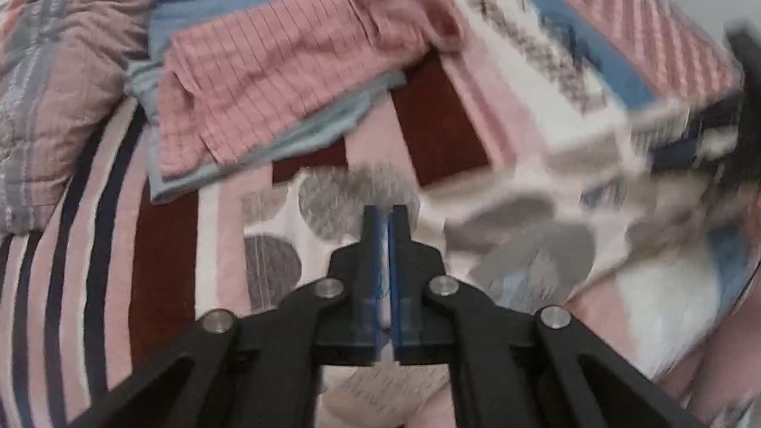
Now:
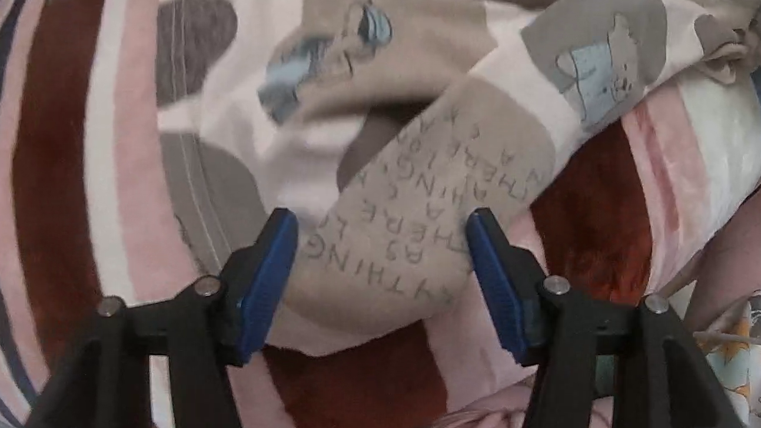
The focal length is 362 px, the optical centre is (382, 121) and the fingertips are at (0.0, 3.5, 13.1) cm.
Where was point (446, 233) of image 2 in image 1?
[413, 386]
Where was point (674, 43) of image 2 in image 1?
[603, 252]
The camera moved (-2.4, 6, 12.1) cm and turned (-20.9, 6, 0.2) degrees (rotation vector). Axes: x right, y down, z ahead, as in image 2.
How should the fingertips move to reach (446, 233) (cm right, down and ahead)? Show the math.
Same point in image 1: (413, 386)
Lens distortion: too large to triangulate
Depth by eye ~ 11.2 cm
Right of the camera ~ 2.1 cm
Down from the camera ~ 3.6 cm
From the fingertips = (right, down, depth) - fingertips = (2.1, 3.6, 11.2) - (0.0, 3.5, 13.1) = (2.1, 0.1, -1.9) cm
If I closed now, would that point be between the fingertips? maybe
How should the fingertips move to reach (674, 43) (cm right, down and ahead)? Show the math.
Same point in image 1: (603, 252)
Lens distortion: too large to triangulate
Depth by eye ~ 15.6 cm
Right of the camera ~ 17.1 cm
Down from the camera ~ -4.5 cm
From the fingertips = (right, down, depth) - fingertips = (17.1, -4.5, 15.6) - (0.0, 3.5, 13.1) = (17.1, -8.0, 2.5) cm
If I closed now, would that point be between the fingertips? no
